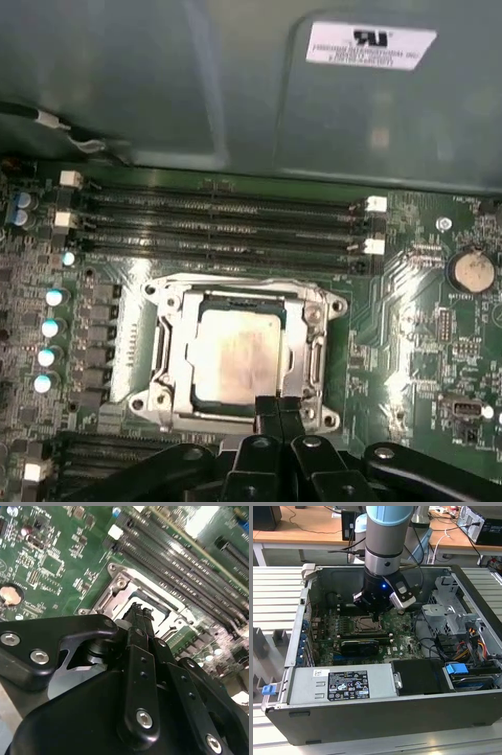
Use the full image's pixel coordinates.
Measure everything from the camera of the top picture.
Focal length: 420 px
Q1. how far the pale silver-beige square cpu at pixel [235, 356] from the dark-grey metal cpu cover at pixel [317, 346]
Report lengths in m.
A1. 0.039 m

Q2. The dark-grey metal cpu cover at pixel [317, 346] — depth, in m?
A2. 0.199 m

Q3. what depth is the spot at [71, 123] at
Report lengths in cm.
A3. 18.1 cm

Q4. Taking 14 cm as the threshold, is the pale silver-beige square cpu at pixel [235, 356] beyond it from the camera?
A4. yes

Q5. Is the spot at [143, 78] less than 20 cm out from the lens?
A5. yes

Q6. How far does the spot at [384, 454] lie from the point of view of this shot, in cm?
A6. 10.5 cm

